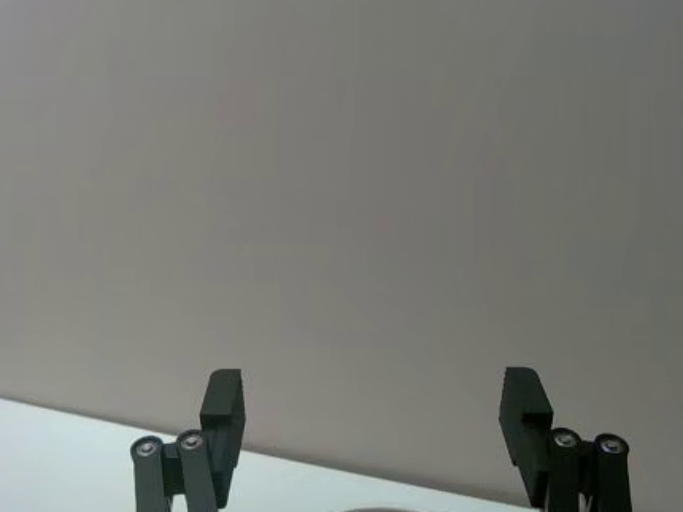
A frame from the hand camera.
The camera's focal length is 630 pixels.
**Question:** Estimate the distance from the camera to the spot at pixel [113, 302]. Measure in inches.
**Answer:** About 18.9 inches.

**Question:** What's the camera's distance to the spot at pixel [345, 508]? Measure in inches.
**Answer:** 15.4 inches, roughly.

**Question:** More than 20 inches between the camera and the spot at pixel [666, 182]? Yes or no?
**Answer:** No.

**Question:** how far is the spot at pixel [304, 78] from the spot at pixel [345, 508] in real life
Measure in inches.
**Answer:** It's about 10.3 inches.

**Question:** does the spot at pixel [526, 86] sit further than 20 inches away from the lens
Yes or no?
**Answer:** No.

**Question:** If I drew a straight line from the spot at pixel [666, 182] to the spot at pixel [113, 302], how long would it be? Measure in inches.
**Answer:** Estimated: 15.2 inches.

**Question:** I'd like the distance from the camera to the spot at pixel [304, 78]. Measure in inches.
**Answer:** Maybe 12.6 inches.

**Question:** Has the spot at pixel [561, 471] got more than 4 inches of space between it and the camera? Yes or no?
**Answer:** Yes.

